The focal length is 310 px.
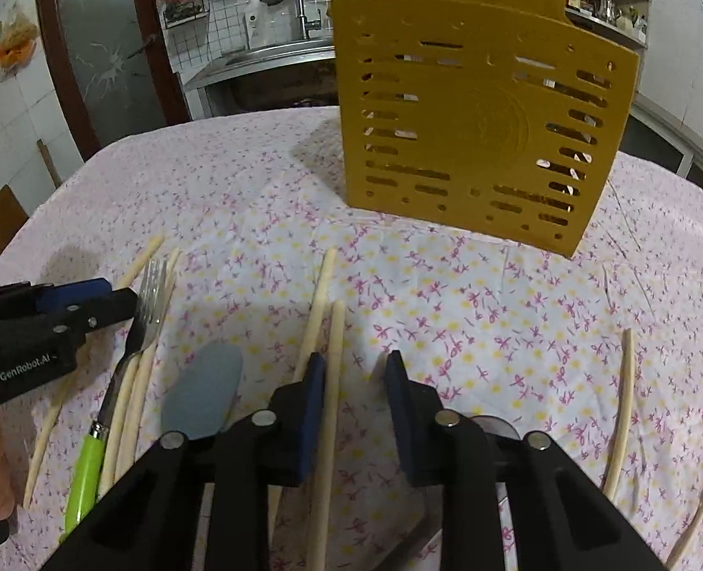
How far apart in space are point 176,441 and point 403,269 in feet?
0.419

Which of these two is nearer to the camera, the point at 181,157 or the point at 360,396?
the point at 360,396

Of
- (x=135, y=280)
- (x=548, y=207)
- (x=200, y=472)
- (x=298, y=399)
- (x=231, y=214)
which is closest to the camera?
(x=200, y=472)

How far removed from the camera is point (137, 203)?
0.225 m

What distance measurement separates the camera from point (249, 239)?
0.585 feet

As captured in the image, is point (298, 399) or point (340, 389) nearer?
point (298, 399)

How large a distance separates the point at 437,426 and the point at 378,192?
141mm

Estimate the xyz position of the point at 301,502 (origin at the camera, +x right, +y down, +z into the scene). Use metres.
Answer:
(-0.018, 0.079, 0.091)

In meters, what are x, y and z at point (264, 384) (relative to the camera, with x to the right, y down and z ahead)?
(-0.037, 0.042, 0.122)

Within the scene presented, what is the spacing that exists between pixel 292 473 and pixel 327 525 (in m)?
0.045

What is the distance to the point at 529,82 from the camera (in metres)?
0.099

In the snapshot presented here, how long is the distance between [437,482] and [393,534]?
0.041 m

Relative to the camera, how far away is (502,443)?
7.0cm

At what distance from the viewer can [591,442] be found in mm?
89

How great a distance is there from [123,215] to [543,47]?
1.052 feet

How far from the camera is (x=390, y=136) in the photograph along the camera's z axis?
0.150m

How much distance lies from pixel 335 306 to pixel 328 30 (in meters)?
1.273

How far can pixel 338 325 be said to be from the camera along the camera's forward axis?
0.138 m

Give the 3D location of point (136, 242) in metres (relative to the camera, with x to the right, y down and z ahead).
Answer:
(-0.163, -0.032, 0.190)

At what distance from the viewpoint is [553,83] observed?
9.4cm

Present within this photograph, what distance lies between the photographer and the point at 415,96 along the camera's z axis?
13.1 centimetres

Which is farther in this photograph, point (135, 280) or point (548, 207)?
point (135, 280)

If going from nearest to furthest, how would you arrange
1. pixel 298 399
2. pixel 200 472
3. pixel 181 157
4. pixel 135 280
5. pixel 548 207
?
pixel 200 472 < pixel 298 399 < pixel 548 207 < pixel 135 280 < pixel 181 157
